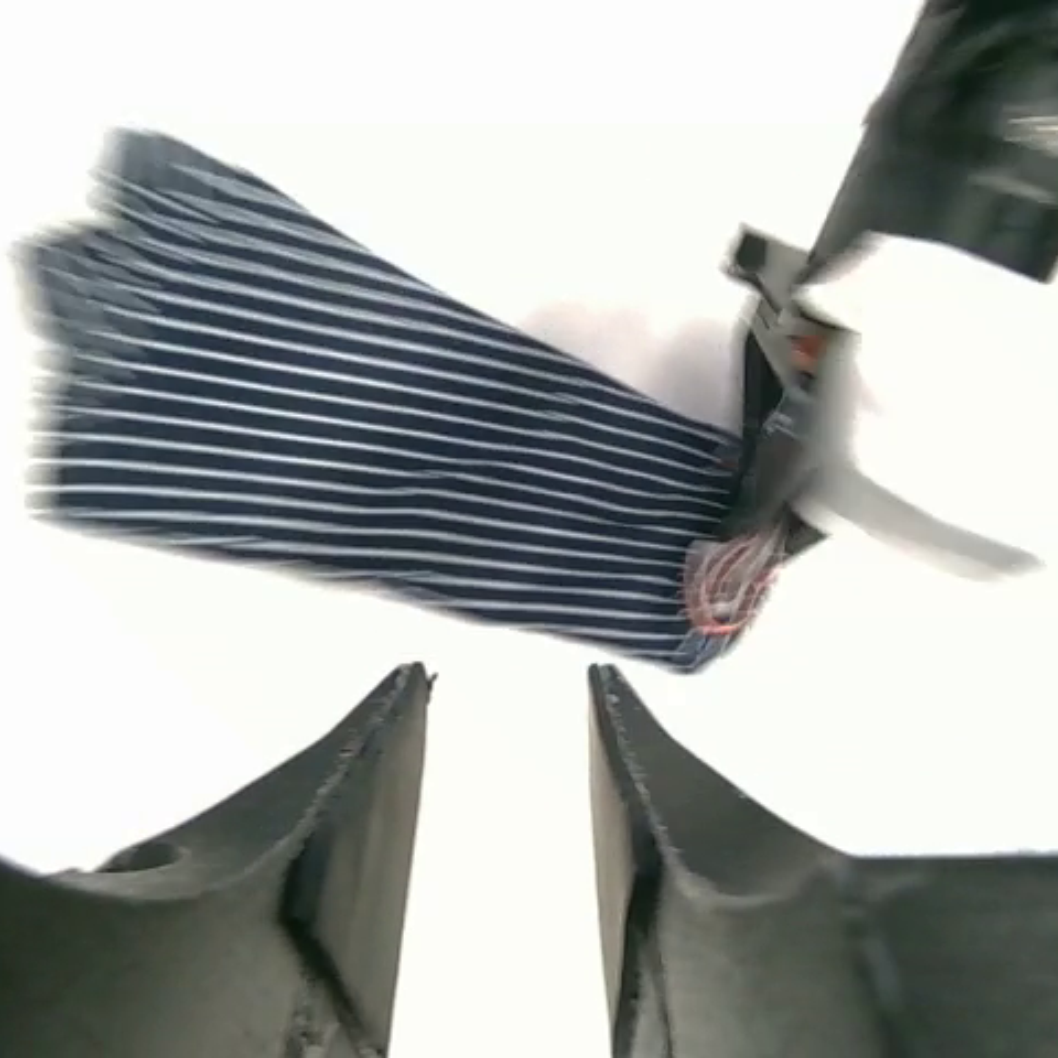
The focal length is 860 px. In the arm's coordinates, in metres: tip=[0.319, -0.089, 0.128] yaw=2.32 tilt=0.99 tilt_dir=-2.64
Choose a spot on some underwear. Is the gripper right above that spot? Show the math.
Underwear: pixel (347, 474)
Going straight down, the gripper lands at: (380, 655)
Offset right in the picture ≈ -0.012 m
Offset up in the picture ≈ 0.055 m
Picture right, in the arm's axes = (cos(yaw), sin(yaw)) = (cos(2.32), sin(2.32)) = (-0.681, 0.732)
Picture up, in the arm's axes = (-sin(yaw), cos(yaw)) = (-0.732, -0.681)
Move = offset right × picture right + offset up × picture up = -0.012 × (-0.681, 0.732) + 0.055 × (-0.732, -0.681) = (-0.032, -0.046) m
Target = tip + move = (0.319, -0.089) + (-0.032, -0.046) = (0.287, -0.135) m
Length of the move = √((-0.032)² + (-0.046)²) = 0.056 m
Lined up (within 0.02 m)? 0.056 ≥ 0.02, so no
